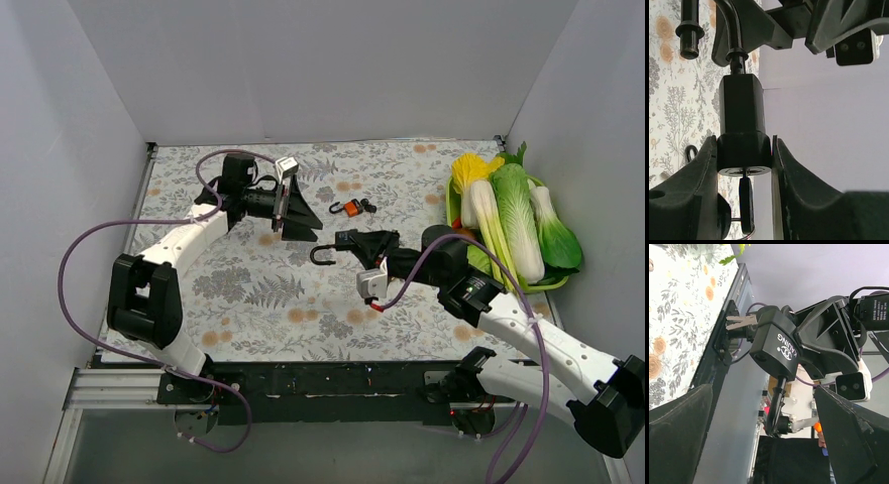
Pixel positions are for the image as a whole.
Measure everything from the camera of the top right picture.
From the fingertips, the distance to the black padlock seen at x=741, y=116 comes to 2.4 centimeters.
